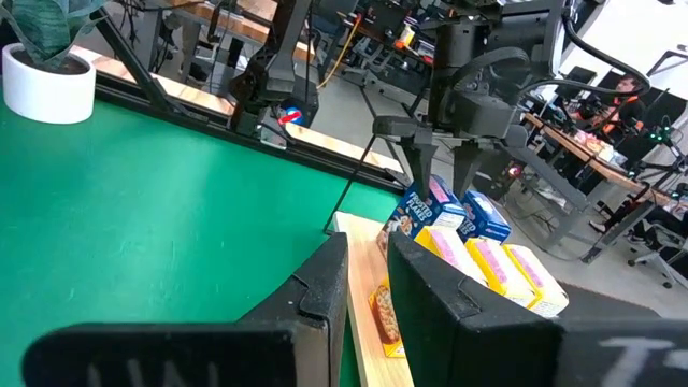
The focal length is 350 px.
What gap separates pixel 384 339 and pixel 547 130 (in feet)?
12.84

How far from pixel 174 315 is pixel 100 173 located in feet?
0.79

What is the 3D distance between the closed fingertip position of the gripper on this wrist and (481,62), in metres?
0.33

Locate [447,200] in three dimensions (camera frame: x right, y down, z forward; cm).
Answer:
(12.5, 0.9, 41.2)

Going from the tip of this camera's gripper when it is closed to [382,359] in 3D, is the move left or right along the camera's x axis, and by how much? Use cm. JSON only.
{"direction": "right", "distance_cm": 2.9}

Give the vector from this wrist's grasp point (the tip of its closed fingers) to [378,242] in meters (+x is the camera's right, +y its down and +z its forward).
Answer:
(0.042, 0.054, 0.400)

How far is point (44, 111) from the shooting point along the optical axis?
48.1 cm

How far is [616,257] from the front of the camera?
3.63 m

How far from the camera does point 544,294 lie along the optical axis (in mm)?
337

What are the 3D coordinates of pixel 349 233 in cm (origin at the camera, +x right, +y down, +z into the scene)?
(1.0, 5.8, 49.9)

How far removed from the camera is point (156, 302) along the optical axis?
343mm

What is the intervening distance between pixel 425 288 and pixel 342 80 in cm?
507.2

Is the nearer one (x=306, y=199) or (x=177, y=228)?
(x=177, y=228)

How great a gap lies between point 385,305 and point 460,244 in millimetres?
105

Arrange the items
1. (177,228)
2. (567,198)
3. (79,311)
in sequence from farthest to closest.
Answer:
(567,198)
(177,228)
(79,311)

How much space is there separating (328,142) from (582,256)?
3.40 metres

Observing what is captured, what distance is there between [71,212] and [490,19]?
507 mm

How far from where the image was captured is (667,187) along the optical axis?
298.0 cm

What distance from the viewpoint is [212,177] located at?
54.8 centimetres

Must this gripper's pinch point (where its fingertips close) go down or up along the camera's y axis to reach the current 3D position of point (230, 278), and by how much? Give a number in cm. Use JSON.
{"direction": "down", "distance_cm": 8.2}

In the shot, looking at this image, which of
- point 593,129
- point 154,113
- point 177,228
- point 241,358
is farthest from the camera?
point 593,129

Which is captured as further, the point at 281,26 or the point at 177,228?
the point at 281,26

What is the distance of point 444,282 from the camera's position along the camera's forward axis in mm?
72

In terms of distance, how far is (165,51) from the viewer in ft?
6.71

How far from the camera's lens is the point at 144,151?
532 millimetres

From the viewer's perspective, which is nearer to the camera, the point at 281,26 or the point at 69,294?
the point at 69,294

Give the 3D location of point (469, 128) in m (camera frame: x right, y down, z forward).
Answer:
(0.132, -0.067, 0.361)
